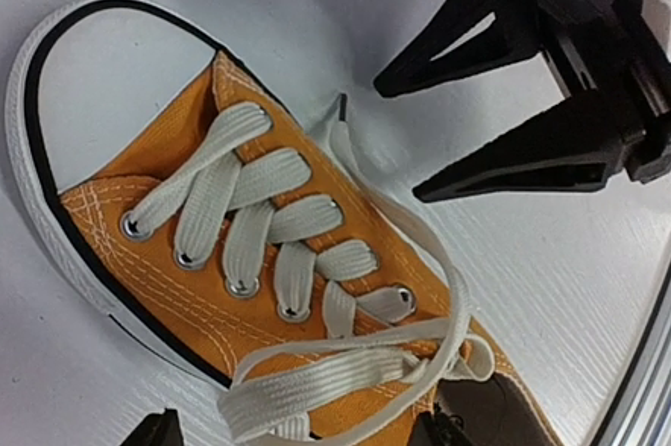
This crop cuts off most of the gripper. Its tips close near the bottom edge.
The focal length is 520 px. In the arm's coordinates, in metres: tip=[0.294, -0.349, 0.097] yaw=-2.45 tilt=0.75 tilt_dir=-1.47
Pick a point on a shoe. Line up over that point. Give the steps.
Shoe: pixel (182, 201)
Where the gripper would land: (260, 405)
Error right in the image ≈ -0.014 m
Error up in the image ≈ 0.051 m
Image right, in the arm's axes = (cos(yaw), sin(yaw)) = (cos(-2.45), sin(-2.45)) = (-0.770, -0.638)
Image up, in the arm's axes = (-sin(yaw), cos(yaw)) = (0.638, -0.770)
Move = error right · image right + error up · image up = -0.014 · (-0.770, -0.638) + 0.051 · (0.638, -0.770) = (0.043, -0.030) m
New position = tip + move = (0.294, -0.349) + (0.043, -0.030) = (0.337, -0.379) m
Distance to move = √(0.043² + (-0.030)²) = 0.052 m
Lined up to begin with (within 0.02 m)? 0.052 ≥ 0.02, so no
